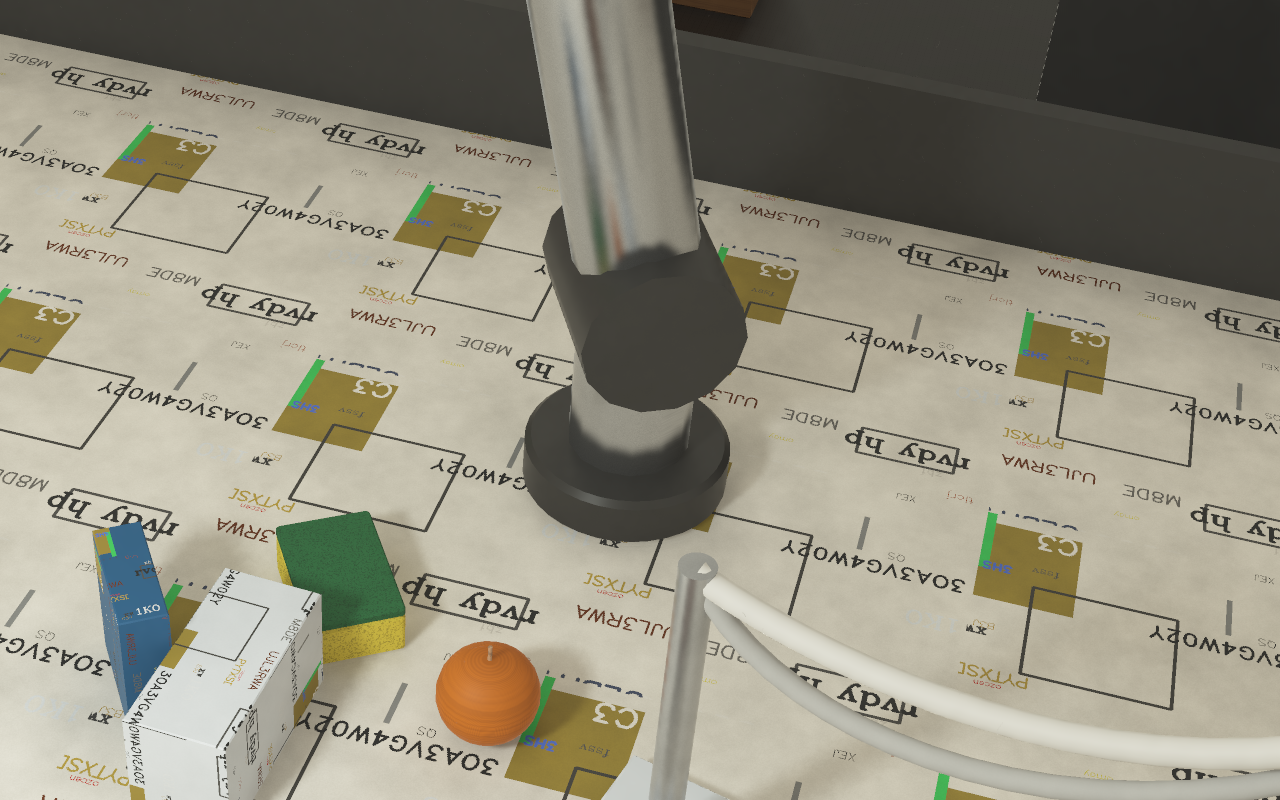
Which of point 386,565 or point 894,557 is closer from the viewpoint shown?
point 386,565

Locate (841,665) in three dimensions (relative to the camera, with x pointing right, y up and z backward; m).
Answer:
(0.094, -0.124, -0.964)

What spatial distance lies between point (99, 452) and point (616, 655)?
37.3cm

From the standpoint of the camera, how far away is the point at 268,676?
111.1 centimetres

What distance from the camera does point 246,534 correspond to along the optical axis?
1298mm

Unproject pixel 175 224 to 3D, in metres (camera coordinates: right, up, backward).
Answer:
(-0.349, 0.132, -1.551)

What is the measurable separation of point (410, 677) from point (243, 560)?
0.143 meters

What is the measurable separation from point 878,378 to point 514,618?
1.177 feet

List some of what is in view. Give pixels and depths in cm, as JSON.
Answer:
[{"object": "box", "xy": [226, 693], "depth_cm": 110.0}]

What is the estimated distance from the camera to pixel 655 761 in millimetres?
1066

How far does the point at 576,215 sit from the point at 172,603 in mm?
339

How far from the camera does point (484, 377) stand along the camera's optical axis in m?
1.439

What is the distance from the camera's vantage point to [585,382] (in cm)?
128.9

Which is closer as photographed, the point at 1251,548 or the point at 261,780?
the point at 261,780

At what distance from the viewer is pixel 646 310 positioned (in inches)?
47.71

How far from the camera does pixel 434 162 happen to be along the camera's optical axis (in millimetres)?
1645

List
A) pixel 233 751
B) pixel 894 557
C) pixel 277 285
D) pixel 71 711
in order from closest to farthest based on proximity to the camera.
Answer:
pixel 233 751 < pixel 71 711 < pixel 894 557 < pixel 277 285

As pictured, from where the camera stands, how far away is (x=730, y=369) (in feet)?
4.125
